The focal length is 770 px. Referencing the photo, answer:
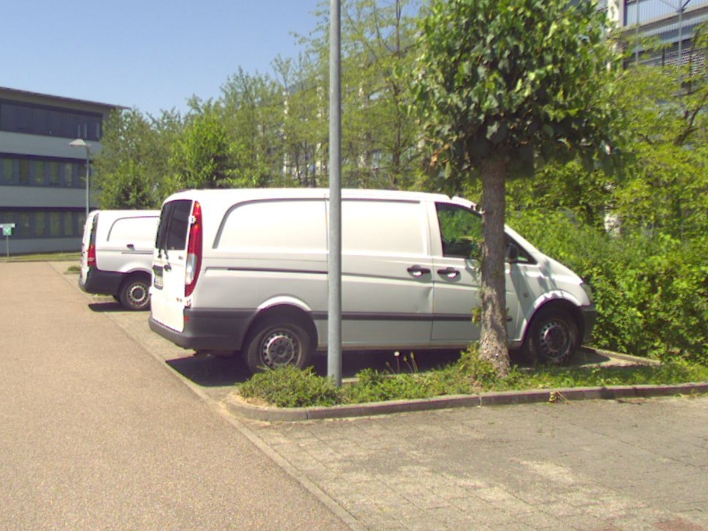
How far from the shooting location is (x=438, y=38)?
704 cm

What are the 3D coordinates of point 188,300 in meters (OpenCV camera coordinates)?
(-1.54, 0.32, 7.09)

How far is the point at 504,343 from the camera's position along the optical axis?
7212 millimetres

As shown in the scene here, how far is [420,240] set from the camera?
819 centimetres

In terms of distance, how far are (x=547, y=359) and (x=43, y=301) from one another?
11052 mm

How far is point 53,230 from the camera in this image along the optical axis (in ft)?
157

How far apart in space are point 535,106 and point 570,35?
656 millimetres

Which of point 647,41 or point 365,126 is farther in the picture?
point 365,126

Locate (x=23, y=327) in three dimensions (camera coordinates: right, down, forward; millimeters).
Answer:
(-5030, 942, 11214)

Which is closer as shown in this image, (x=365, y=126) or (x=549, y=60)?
(x=549, y=60)

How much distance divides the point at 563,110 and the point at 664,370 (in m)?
2.82

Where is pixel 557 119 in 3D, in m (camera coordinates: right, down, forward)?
(1.73, -1.25, 7.15)

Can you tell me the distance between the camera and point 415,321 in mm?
8157

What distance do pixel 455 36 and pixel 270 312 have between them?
9.89 feet

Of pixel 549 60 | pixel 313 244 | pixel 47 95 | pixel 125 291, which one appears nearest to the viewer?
pixel 549 60

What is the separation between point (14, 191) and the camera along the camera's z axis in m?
44.6

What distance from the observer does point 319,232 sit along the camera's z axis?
767 centimetres

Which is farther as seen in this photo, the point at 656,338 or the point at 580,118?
the point at 656,338

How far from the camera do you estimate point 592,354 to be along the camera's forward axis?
9.65m

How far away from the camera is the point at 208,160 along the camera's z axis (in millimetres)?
16375

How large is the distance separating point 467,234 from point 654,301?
325 centimetres

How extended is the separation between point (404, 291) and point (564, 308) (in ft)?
6.62

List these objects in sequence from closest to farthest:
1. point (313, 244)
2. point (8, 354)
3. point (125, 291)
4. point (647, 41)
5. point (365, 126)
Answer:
point (313, 244) → point (8, 354) → point (647, 41) → point (125, 291) → point (365, 126)
